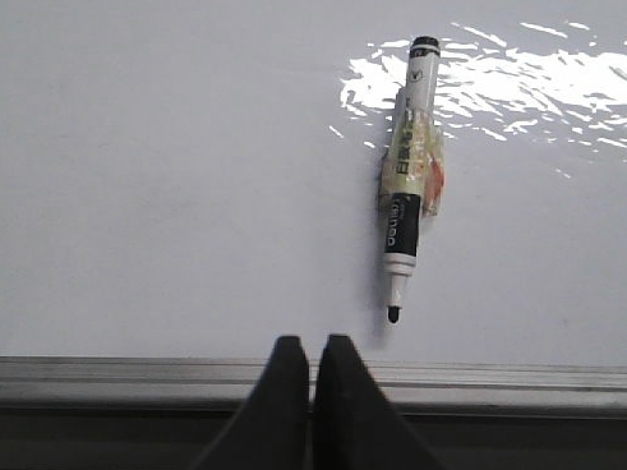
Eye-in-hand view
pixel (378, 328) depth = 28 centimetres
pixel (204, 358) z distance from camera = 27 centimetres
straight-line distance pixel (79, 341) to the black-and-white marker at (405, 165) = 16 centimetres
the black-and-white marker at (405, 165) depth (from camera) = 28 centimetres
